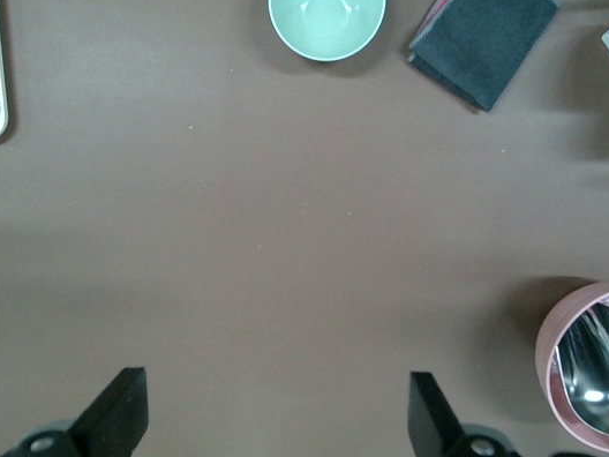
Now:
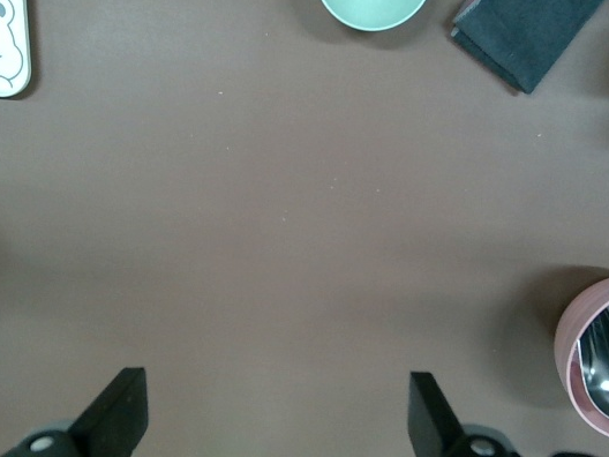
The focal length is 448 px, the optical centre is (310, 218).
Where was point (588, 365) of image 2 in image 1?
[570, 375]
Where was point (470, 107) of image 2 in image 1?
[432, 128]
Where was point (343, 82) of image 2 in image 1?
[308, 111]
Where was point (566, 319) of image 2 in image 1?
[545, 329]
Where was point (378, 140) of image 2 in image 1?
[346, 164]
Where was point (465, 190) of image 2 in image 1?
[435, 208]
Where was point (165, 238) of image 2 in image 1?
[144, 271]
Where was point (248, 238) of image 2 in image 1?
[225, 267]
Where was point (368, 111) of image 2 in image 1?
[334, 137]
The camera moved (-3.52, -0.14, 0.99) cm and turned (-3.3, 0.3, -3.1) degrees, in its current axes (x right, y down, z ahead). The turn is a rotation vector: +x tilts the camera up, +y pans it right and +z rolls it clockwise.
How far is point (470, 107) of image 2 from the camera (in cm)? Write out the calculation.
Same point in image 1: (432, 128)
Lens distortion: small
Without the rotation = (432, 128) rotated by (3.3, -0.3, 3.1) degrees = (436, 108)
Parallax in x = 436 - 470 = -34 px
Pixels from centre = 436 - 310 = 126 px
Depth = (focal length * move right - pixels from centre * move ahead) / parallax = (448 * (-3.52) - 126 * 0.99) / (-34) = (-1576.96 - 124.74) / (-34) = -1701.7 / (-34) = 50.1 cm
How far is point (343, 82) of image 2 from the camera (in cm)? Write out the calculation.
Same point in image 1: (308, 111)
Lens distortion: small
Without the rotation = (308, 111) rotated by (3.3, -0.3, 3.1) degrees = (312, 83)
Parallax in x = 312 - 343 = -31 px
Pixels from centre = 312 - 310 = 2 px
Depth = (focal length * move right - pixels from centre * move ahead) / parallax = (448 * (-3.52) - 2 * 0.99) / (-31) = (-1576.96 - 1.98) / (-31) = -1578.94 / (-31) = 50.9 cm
